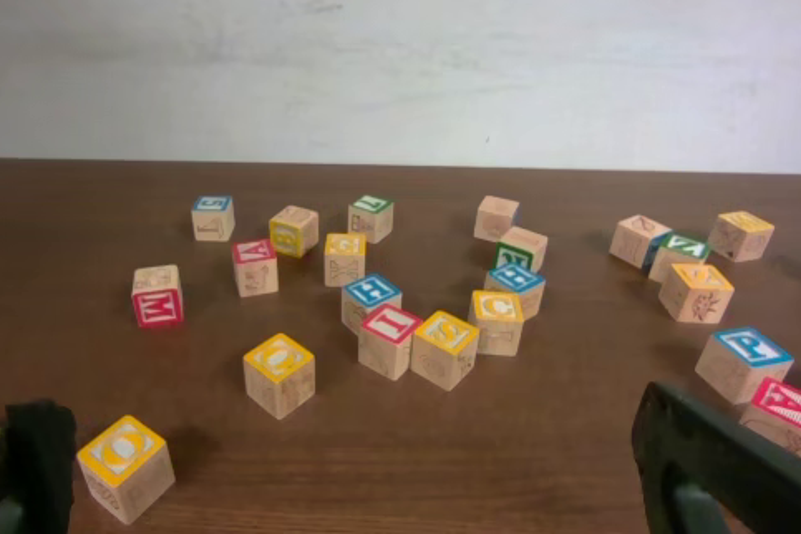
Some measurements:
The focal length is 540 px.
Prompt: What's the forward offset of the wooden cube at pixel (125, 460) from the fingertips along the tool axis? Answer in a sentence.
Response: Only counting the approach direction, the wooden cube at pixel (125, 460) is forward of the fingertip plane by 4 in.

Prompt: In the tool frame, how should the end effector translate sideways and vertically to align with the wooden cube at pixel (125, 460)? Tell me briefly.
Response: You'd move 4 in to the left and 5 in down.

